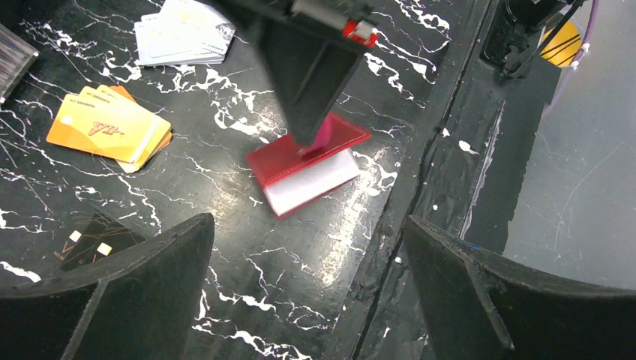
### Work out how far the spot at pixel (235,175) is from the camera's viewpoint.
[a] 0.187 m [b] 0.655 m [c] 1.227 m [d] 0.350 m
[d] 0.350 m

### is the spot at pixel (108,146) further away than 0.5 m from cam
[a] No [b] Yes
[a] No

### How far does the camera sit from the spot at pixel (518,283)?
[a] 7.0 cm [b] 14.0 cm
[a] 7.0 cm

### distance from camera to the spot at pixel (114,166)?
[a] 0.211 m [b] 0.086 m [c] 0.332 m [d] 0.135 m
[c] 0.332 m

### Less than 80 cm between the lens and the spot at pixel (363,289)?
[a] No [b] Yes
[b] Yes

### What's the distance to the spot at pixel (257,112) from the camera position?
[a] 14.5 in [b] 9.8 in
[a] 14.5 in

